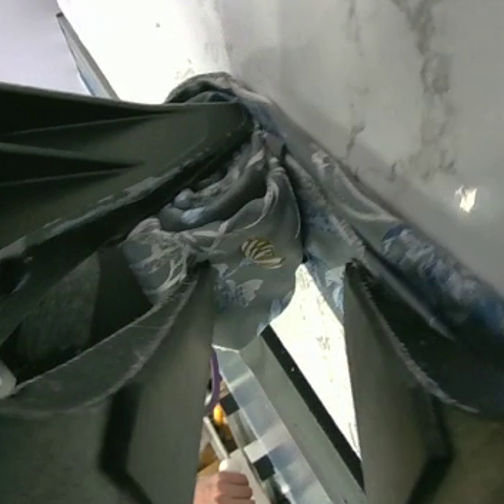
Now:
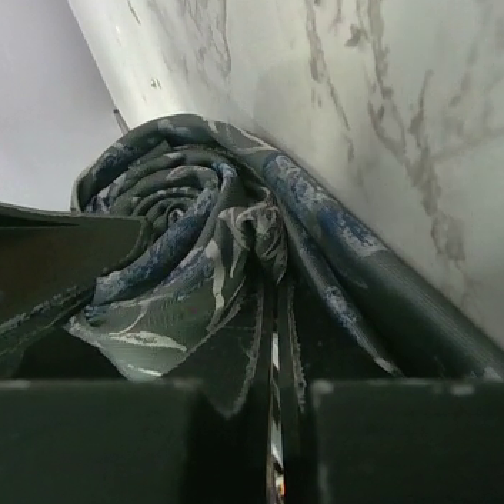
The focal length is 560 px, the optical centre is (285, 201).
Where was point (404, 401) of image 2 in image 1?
on the gripper
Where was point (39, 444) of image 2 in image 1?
on the gripper
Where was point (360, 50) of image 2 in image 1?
out of view
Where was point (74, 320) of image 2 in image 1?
moved
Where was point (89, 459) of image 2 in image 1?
on the gripper
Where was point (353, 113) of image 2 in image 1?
out of view
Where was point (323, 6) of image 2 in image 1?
out of view
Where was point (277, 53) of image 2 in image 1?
out of view
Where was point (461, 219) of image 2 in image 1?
[451, 52]
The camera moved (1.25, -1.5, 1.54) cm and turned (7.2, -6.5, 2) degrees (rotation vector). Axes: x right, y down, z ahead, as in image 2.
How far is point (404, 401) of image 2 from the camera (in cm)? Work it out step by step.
In image 1: it moves with the camera, so can't triangulate
Depth by eye ≈ 3.4 cm
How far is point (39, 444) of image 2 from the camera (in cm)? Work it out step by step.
In image 1: it moves with the camera, so can't triangulate
Depth by eye ≈ 3.1 cm
